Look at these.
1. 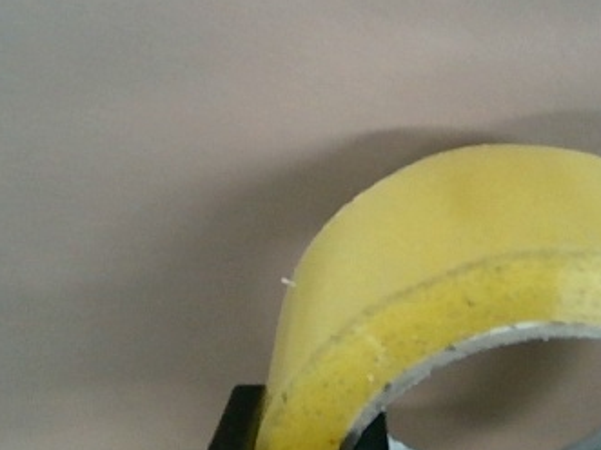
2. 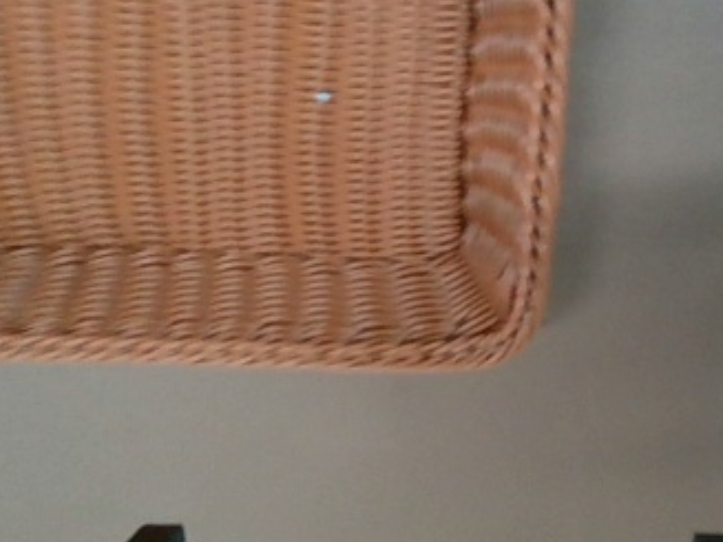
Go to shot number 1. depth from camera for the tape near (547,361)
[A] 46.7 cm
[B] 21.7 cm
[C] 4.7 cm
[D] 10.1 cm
[B] 21.7 cm
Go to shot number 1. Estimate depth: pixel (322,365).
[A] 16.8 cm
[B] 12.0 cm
[B] 12.0 cm
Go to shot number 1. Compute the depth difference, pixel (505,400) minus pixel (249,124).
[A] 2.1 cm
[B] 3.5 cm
[B] 3.5 cm
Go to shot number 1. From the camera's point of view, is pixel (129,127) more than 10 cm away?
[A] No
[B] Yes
[B] Yes
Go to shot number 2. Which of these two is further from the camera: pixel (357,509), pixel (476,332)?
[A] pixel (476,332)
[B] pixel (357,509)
[B] pixel (357,509)
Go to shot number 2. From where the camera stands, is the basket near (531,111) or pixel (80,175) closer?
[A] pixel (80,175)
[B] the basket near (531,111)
[B] the basket near (531,111)
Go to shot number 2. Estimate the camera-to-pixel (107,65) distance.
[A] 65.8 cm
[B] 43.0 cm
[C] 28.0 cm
[B] 43.0 cm
